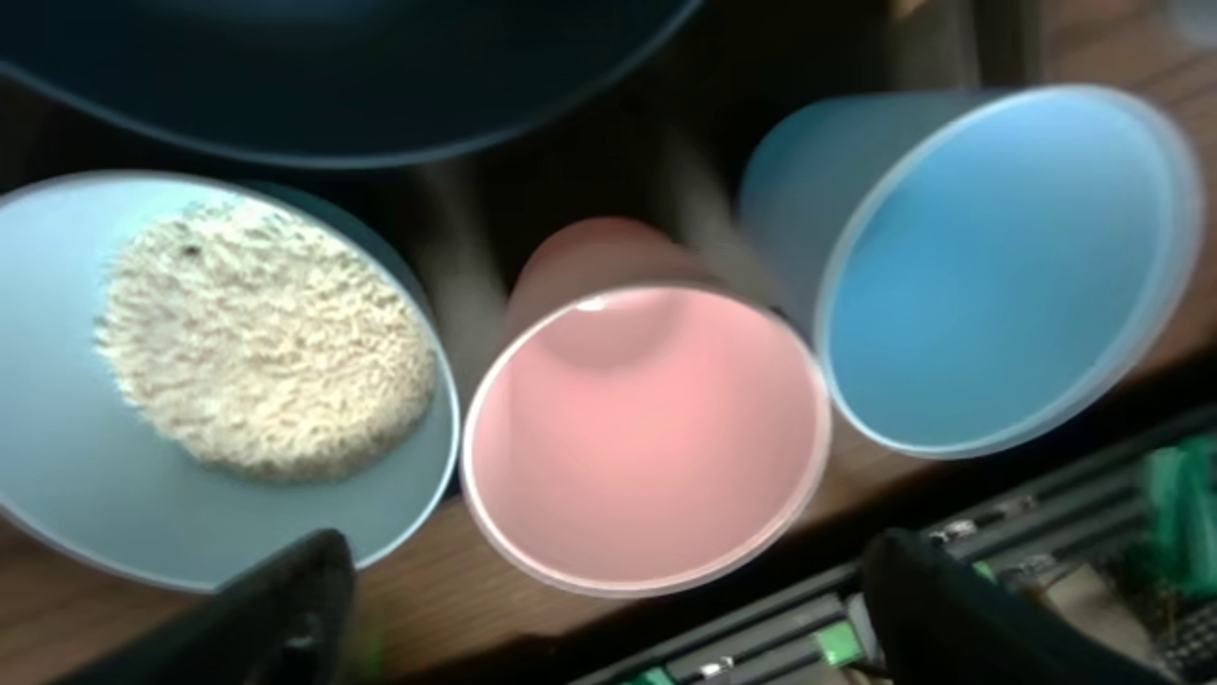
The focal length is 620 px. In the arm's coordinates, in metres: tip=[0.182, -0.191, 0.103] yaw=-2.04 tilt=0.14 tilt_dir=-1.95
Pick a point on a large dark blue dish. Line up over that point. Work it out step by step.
Large dark blue dish: pixel (324, 84)
Going straight down, the gripper lands at: (562, 298)
Error right in the picture ≈ -0.057 m
Error up in the picture ≈ 0.063 m
Picture right, in the arm's axes = (cos(yaw), sin(yaw)) = (cos(-2.04), sin(-2.04)) = (-0.452, -0.892)
Picture up, in the arm's axes = (-sin(yaw), cos(yaw)) = (0.892, -0.452)
Move = error right * picture right + error up * picture up = -0.057 * (-0.452, -0.892) + 0.063 * (0.892, -0.452) = (0.082, 0.022) m
Target = tip + move = (0.182, -0.191) + (0.082, 0.022) = (0.264, -0.169) m
Distance to move = sqrt(0.082^2 + 0.022^2) = 0.085 m
Lined up before the move (within 0.02 m)? 0.085 >= 0.02, so no
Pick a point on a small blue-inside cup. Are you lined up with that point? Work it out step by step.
Small blue-inside cup: pixel (1033, 259)
Going straight down, the gripper lands at: (562, 298)
Error right in the picture ≈ 0.112 m
Error up in the picture ≈ 0.027 m
Picture right, in the arm's axes = (cos(yaw), sin(yaw)) = (cos(-2.04), sin(-2.04)) = (-0.452, -0.892)
Picture up, in the arm's axes = (-sin(yaw), cos(yaw)) = (0.892, -0.452)
Move = error right * picture right + error up * picture up = 0.112 * (-0.452, -0.892) + 0.027 * (0.892, -0.452) = (-0.027, -0.112) m
Target = tip + move = (0.182, -0.191) + (-0.027, -0.112) = (0.155, -0.303) m
Distance to move = sqrt((-0.027)^2 + (-0.112)^2) = 0.115 m
Lined up (within 0.02 m)? 0.115 >= 0.02, so no
